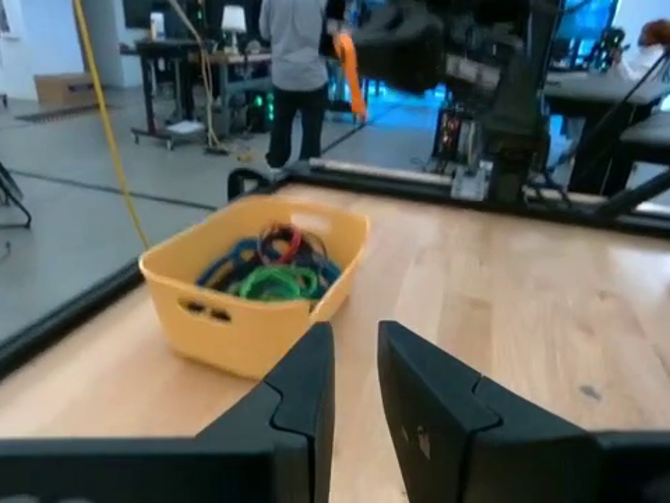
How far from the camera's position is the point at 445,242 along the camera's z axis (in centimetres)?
60.2

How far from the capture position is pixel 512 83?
647 mm

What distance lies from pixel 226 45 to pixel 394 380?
15.918ft

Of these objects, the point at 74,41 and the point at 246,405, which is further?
the point at 74,41

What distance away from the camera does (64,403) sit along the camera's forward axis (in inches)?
12.07

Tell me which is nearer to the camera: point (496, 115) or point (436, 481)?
point (436, 481)

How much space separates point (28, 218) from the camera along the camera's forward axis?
2.59m

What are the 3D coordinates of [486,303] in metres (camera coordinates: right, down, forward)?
(0.153, 0.053, 0.467)

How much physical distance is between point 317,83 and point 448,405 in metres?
3.22

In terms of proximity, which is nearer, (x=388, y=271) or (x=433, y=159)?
(x=388, y=271)

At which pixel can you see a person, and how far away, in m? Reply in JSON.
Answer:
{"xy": [296, 70], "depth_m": 3.000}

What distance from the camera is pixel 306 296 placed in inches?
15.05

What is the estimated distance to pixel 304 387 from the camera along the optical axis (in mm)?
71

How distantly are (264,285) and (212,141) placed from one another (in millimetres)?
4278

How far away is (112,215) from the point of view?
276.0cm

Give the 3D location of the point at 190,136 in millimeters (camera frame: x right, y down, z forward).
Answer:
(-1422, -1132, 4381)

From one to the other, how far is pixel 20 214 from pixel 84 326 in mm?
2892

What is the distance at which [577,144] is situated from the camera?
42.86 inches
